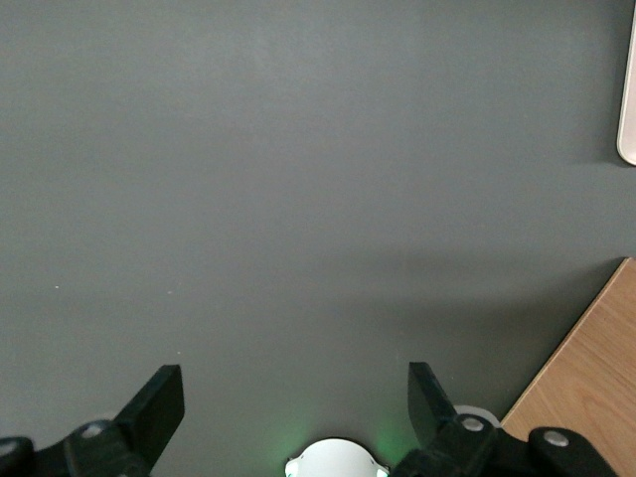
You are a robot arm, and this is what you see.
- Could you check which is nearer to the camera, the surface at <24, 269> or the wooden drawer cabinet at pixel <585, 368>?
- The wooden drawer cabinet at pixel <585, 368>
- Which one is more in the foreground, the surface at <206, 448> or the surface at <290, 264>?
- The surface at <290, 264>
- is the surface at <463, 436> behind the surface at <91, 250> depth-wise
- Nope
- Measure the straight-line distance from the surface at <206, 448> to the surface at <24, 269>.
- Around 45.5 cm
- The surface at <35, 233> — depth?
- Around 64.1 cm
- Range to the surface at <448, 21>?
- Around 50.1 cm
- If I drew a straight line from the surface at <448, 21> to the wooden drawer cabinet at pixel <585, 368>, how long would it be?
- Around 50.1 cm
